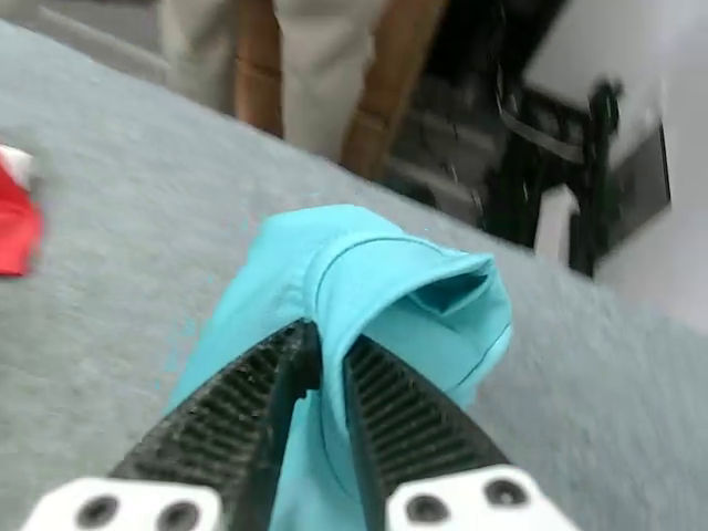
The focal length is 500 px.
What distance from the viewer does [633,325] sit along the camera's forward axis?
1.444 feet

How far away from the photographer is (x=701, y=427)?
40.4cm

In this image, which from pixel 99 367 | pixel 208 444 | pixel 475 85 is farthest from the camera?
pixel 475 85

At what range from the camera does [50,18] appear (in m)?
1.434

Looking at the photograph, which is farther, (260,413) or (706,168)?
(706,168)

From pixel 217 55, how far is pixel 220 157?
1.486ft

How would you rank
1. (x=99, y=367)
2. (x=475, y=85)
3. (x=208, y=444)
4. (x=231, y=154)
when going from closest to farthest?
(x=208, y=444), (x=99, y=367), (x=231, y=154), (x=475, y=85)

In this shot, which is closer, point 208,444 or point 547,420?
point 208,444

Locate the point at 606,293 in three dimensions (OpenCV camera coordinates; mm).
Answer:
(232, 31, 453)

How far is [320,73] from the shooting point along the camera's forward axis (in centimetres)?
74.9

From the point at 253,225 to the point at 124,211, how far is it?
4.10 inches

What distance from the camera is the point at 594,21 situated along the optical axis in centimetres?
114.4

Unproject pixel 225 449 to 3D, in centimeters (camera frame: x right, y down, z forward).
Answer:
(-2.1, 3.3, 8.8)

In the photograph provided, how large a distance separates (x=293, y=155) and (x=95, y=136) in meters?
0.174

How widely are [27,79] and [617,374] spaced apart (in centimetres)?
58.3

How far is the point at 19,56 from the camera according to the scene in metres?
0.477

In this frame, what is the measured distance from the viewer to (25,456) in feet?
1.034

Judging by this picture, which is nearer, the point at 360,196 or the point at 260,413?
the point at 260,413

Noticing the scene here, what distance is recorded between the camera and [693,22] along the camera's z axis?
38.09 inches

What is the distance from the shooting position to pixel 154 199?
0.423 metres

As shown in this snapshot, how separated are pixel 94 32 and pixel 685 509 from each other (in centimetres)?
166.1

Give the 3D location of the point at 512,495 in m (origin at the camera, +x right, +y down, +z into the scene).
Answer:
(0.025, 0.036, 0.077)

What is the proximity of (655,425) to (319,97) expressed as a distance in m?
0.620
